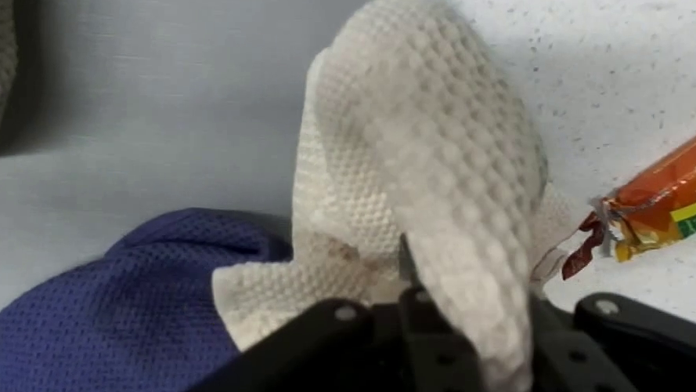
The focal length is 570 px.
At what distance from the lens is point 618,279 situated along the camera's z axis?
1.168 ft

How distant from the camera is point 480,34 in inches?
10.88

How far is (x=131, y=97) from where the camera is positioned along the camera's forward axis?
10.41 inches

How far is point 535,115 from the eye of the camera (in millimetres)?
299

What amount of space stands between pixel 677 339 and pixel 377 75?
3.34 inches

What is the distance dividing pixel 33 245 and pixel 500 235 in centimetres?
25.8

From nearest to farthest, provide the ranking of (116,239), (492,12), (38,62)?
1. (38,62)
2. (492,12)
3. (116,239)

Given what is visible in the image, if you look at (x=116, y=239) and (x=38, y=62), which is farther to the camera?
(x=116, y=239)

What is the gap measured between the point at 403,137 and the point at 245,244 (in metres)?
0.17

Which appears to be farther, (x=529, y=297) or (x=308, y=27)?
(x=308, y=27)

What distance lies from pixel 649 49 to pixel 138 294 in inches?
11.18

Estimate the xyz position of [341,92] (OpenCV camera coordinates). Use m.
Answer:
(-0.002, -0.026, 0.146)

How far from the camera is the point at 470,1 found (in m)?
0.27

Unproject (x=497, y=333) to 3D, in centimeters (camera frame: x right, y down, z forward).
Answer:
(2.9, 2.7, 11.0)

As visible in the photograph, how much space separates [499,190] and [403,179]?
2.1cm

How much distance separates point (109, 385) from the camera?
273mm

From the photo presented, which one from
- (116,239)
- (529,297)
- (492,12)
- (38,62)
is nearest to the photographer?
(529,297)

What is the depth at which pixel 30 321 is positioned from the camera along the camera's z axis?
274 mm

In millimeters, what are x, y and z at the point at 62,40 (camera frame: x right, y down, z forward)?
(-126, -68, 250)

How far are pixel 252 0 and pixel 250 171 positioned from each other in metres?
0.08

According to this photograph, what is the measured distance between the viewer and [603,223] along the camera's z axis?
332 mm

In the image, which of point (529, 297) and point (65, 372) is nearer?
point (529, 297)

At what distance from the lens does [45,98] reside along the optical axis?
0.851 feet
